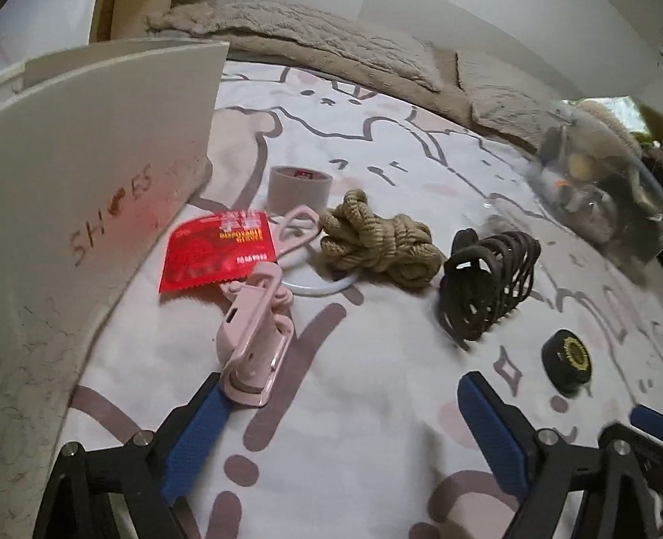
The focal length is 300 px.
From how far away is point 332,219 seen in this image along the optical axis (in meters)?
0.163

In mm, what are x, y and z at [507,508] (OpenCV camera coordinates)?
(88, 118, 92)

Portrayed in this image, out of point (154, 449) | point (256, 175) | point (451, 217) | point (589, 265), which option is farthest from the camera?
point (589, 265)

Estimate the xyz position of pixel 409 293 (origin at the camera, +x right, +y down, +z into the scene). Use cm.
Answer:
(4.8, 1.5, 18.0)

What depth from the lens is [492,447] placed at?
73mm

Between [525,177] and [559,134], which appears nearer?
[559,134]

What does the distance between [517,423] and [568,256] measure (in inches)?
15.23

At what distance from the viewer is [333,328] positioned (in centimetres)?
15.0

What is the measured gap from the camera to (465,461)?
0.361ft

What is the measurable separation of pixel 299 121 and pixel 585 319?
416mm

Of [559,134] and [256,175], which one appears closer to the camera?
[256,175]

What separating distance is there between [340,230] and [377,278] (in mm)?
41

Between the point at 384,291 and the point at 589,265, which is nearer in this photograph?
the point at 384,291

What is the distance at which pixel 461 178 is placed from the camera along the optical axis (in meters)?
0.359

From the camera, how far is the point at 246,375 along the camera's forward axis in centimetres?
11.0

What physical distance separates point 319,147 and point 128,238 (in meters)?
0.236

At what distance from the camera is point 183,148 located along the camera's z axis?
157mm

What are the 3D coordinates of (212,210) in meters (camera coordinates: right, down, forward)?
(-0.083, -0.042, 0.193)

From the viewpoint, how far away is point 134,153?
104 mm

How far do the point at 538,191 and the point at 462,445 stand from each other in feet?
1.808

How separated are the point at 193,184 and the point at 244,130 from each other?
0.456 ft

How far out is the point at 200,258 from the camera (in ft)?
0.476

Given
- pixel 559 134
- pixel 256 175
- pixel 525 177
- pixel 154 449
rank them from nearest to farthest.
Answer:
pixel 154 449, pixel 256 175, pixel 559 134, pixel 525 177
